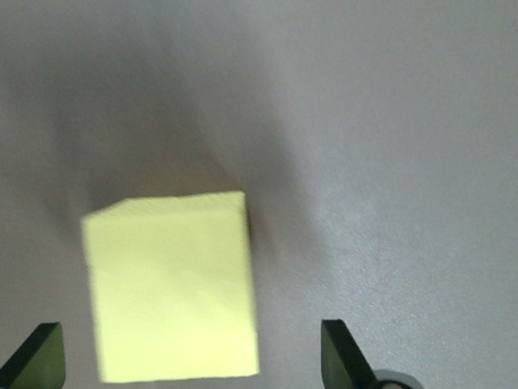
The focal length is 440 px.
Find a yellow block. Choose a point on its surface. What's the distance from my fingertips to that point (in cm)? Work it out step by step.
Where the fingertips would meet: pixel (193, 326), depth ≈ 16.4 cm
Yellow block: pixel (167, 258), depth ≈ 15.8 cm
Forward = object depth − fingertip depth = 15.8 − 16.4 = -0.6 cm
Right of the fingertips ≈ -0.9 cm
Down from the fingertips ≈ -2.7 cm
Distance = √(forward² + right² + down²) = √((-0.6)² + (-0.9)² + (-2.7)²) = 2.9 cm
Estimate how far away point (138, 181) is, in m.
0.216
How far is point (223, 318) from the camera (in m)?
0.158
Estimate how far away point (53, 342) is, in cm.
14.1
